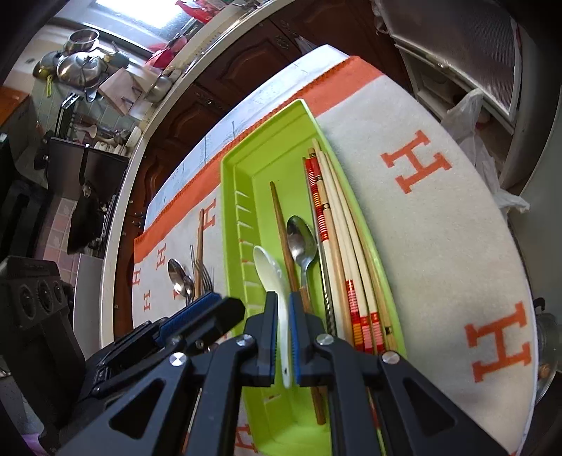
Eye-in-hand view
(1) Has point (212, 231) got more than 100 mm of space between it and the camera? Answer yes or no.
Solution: yes
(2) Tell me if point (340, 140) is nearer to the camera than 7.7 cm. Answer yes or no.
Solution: no
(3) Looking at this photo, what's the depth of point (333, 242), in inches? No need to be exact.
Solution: 6 in
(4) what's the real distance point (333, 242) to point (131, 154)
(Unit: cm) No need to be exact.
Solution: 99 cm
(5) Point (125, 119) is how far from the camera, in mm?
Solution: 715 mm
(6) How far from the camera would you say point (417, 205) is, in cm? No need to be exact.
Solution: 13 cm
